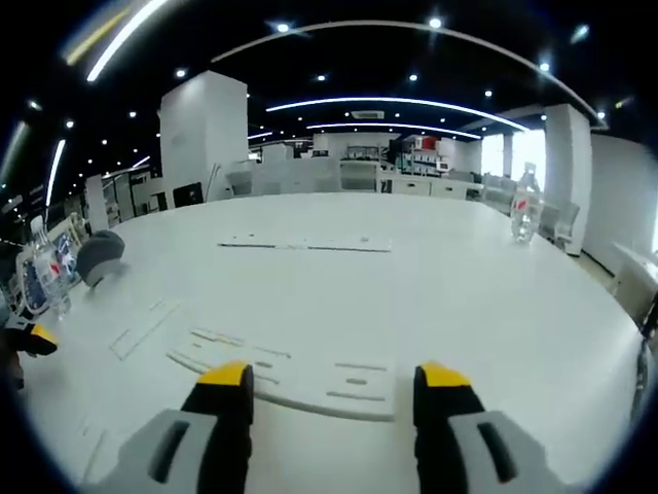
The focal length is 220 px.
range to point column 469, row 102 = 306 centimeters
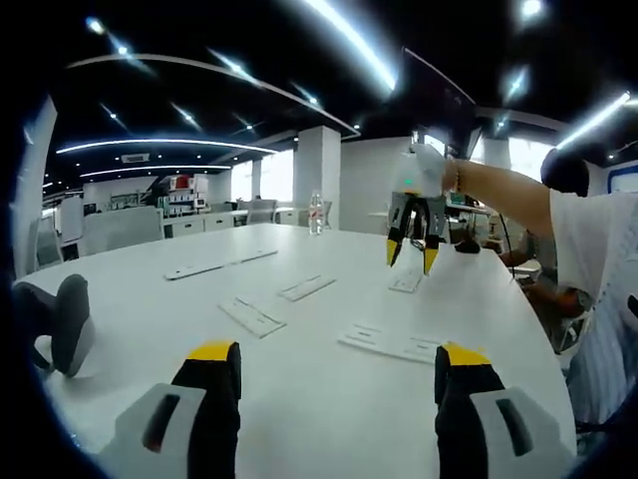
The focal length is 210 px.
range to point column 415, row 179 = 26 centimeters
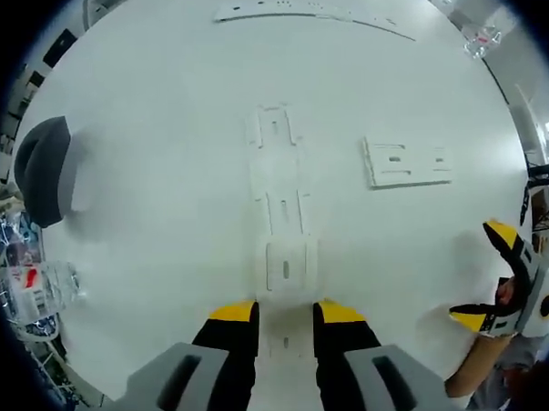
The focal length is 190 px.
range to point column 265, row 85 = 15 centimeters
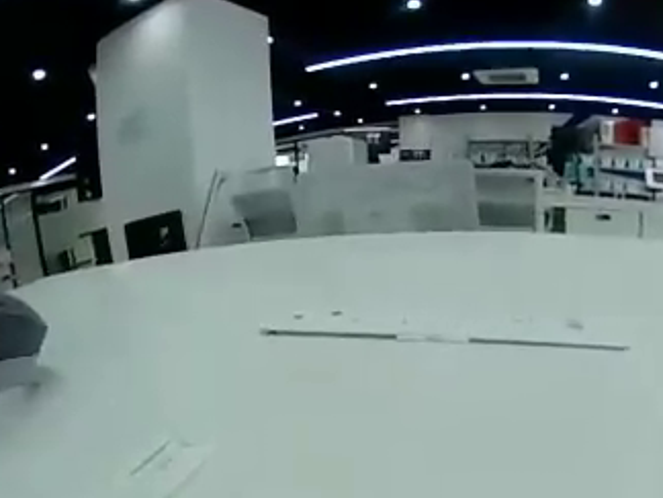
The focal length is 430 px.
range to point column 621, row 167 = 548 centimeters
